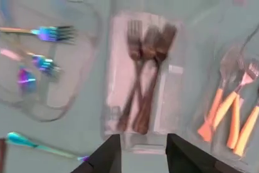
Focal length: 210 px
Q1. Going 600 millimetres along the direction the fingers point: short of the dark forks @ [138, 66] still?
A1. nope

